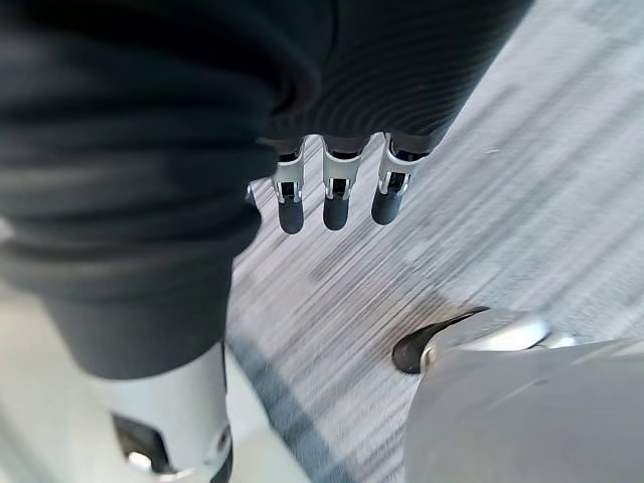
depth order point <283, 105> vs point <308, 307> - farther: Point <308, 307>
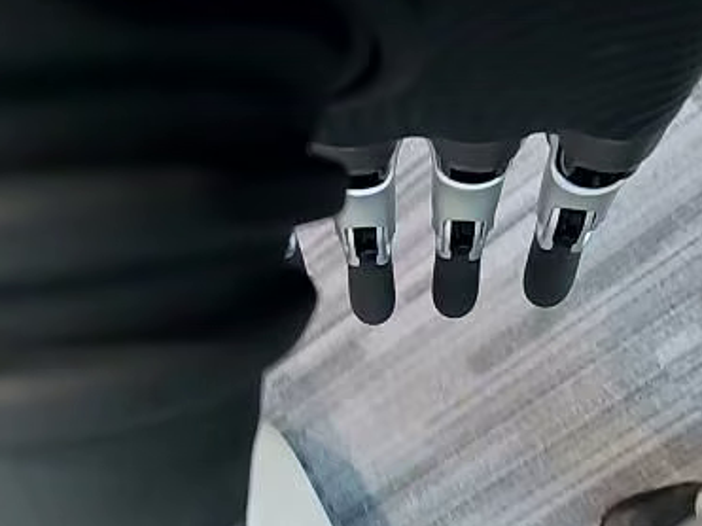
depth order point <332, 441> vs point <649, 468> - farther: Point <332, 441>
